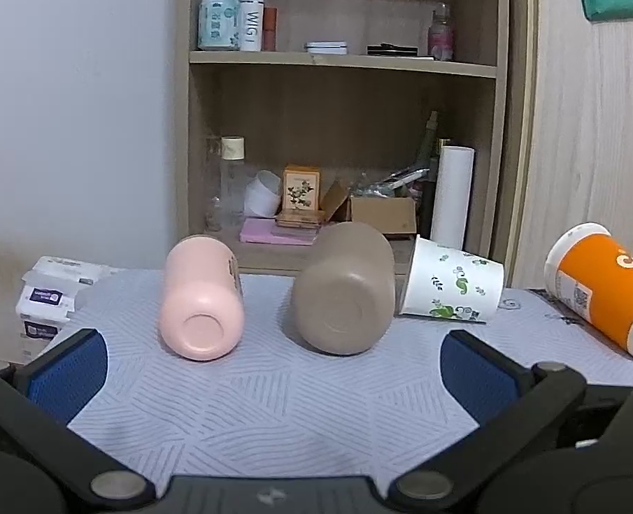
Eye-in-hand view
Does the surface at (404, 284) or the taupe matte tumbler @ (343, 298) sit farther from the camera?
Answer:
The surface at (404, 284)
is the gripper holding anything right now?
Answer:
no, it's empty
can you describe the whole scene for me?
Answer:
an open two-fingered gripper reaches over a table covered with a pale patterned cloth, where several cups and tumblers are lying on their sides. behind the table there's a wooden shelf unit holding bottles, small boxes and other odds and ends. a plain pale wall is on the left and a light wood panel is on the right.
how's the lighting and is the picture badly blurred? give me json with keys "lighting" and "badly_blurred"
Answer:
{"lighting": "soft and even", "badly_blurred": false}
